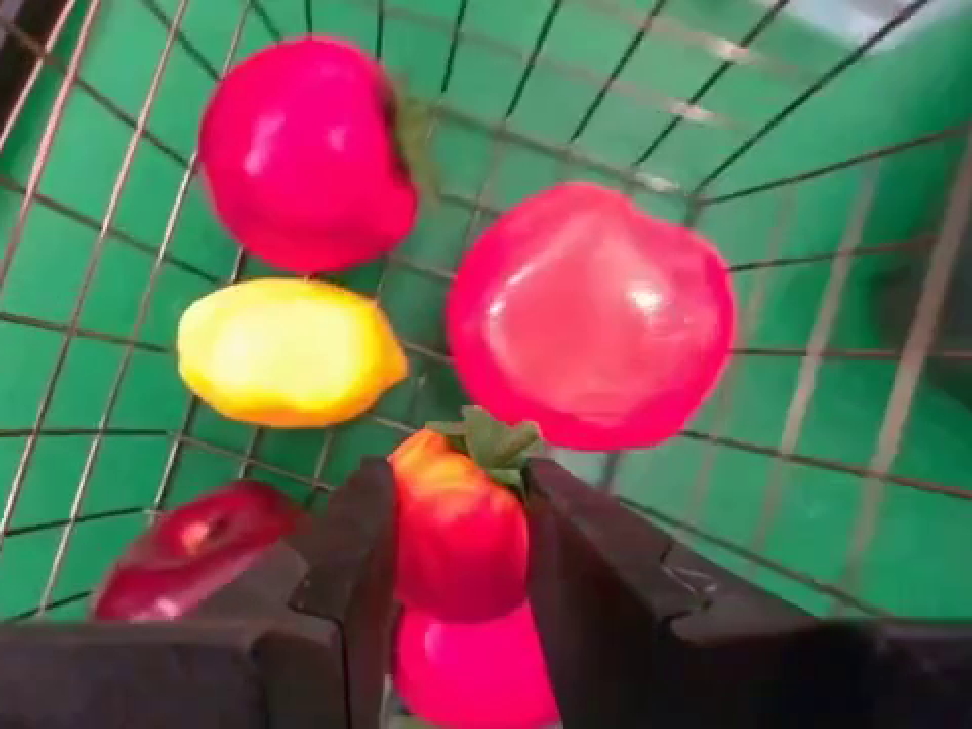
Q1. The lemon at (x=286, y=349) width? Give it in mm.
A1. 45 millimetres

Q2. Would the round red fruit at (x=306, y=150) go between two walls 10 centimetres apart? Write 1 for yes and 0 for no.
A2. 1

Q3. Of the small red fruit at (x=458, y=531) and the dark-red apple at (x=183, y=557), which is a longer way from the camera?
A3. the dark-red apple

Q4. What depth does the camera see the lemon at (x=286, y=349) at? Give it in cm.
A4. 19.2 centimetres

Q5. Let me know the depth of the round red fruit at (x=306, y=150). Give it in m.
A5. 0.169 metres

